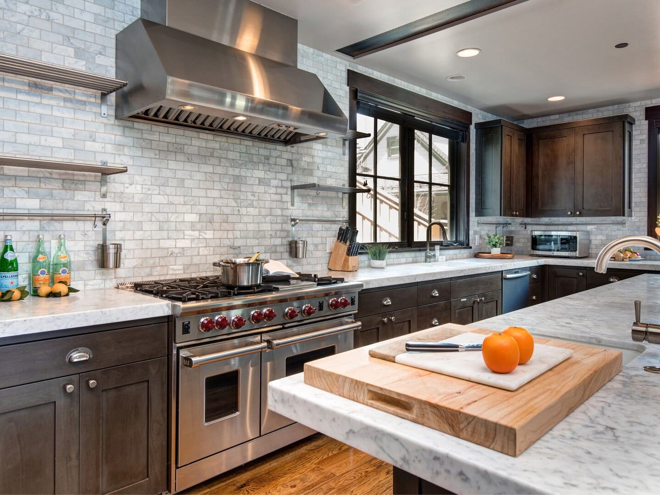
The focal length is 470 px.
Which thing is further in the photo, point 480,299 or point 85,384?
point 480,299

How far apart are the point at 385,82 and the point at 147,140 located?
2328 millimetres

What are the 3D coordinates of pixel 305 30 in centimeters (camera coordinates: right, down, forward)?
(-17, -151, 326)

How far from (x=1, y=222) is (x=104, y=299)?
0.63 meters

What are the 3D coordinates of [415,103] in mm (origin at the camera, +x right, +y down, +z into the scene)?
(834, -1395, 4524)

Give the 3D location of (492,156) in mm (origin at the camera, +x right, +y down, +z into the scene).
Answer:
(1864, -1035, 5325)

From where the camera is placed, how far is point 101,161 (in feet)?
8.31

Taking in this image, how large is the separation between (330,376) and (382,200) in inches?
140

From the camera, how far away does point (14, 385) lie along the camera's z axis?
1.71m

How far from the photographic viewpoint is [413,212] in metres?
4.64

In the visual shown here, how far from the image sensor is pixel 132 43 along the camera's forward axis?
2457 millimetres

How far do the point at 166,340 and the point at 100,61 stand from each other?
5.08 ft

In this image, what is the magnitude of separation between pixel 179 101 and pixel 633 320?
85.1 inches

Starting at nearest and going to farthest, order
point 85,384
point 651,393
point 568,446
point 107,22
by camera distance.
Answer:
1. point 568,446
2. point 651,393
3. point 85,384
4. point 107,22

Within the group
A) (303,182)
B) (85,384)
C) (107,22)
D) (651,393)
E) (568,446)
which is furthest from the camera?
(303,182)

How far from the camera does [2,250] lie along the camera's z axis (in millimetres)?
2195

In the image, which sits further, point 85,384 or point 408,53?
point 408,53

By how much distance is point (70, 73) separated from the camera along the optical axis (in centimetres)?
217

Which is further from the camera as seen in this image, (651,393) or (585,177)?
(585,177)

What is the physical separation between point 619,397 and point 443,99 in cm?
442

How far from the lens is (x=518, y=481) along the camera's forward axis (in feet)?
2.12

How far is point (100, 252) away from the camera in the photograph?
2506mm

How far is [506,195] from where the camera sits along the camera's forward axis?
533cm
